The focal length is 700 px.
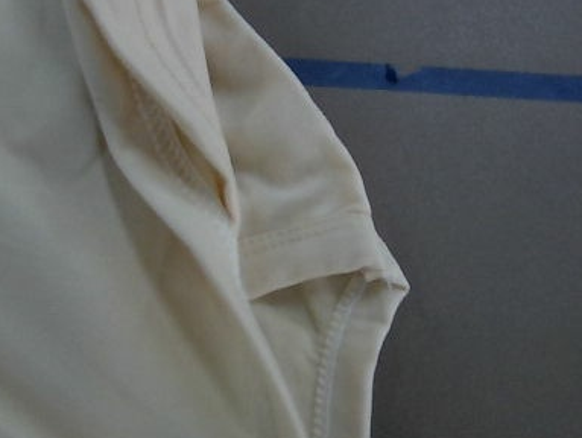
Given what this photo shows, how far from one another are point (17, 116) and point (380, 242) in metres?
0.112

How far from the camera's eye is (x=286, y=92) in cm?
22.0

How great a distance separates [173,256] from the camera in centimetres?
19.7

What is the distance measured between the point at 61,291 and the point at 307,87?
0.104 meters

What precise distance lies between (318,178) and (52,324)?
0.087m

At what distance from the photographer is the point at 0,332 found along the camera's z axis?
7.34 inches

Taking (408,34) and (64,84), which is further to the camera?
(408,34)

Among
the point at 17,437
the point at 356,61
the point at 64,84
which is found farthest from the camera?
the point at 356,61

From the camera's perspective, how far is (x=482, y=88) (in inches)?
9.29

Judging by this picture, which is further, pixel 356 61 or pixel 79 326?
pixel 356 61

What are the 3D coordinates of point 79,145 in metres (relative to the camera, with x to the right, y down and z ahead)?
(-0.061, -0.021, 0.200)

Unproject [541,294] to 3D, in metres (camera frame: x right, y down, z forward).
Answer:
(0.076, 0.023, 0.214)

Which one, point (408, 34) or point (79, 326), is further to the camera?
point (408, 34)

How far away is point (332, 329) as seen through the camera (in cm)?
20.5

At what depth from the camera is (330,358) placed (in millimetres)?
202

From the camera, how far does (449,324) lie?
0.210 meters

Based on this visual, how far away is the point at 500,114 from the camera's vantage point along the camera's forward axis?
0.764ft

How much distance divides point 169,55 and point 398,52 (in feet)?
0.277

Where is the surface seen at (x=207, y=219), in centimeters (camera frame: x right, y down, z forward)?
(-2.3, 0.0, 19.2)

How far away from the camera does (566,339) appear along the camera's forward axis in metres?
0.210

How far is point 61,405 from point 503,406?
0.122m

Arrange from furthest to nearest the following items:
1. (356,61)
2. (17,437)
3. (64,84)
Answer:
(356,61) > (64,84) > (17,437)

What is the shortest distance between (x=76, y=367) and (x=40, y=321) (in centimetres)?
1.6
